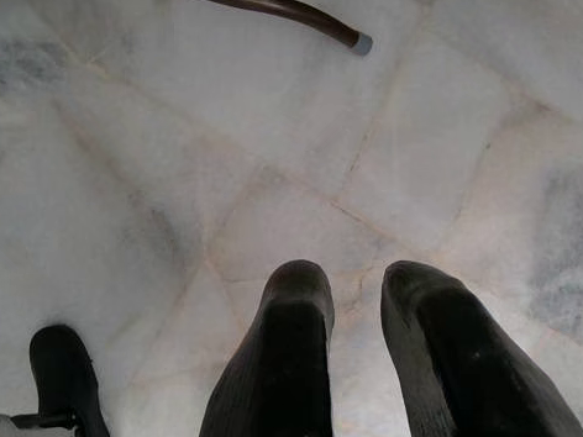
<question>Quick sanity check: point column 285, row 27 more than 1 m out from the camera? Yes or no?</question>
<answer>no</answer>
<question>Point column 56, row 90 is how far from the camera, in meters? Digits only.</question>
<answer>0.702</answer>
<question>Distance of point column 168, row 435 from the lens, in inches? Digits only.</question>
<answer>24.8</answer>
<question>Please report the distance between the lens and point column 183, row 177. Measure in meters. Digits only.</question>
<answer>0.676</answer>
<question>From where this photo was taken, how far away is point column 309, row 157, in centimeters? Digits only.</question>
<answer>67.1</answer>
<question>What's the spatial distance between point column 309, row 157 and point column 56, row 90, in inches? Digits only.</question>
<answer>14.3</answer>
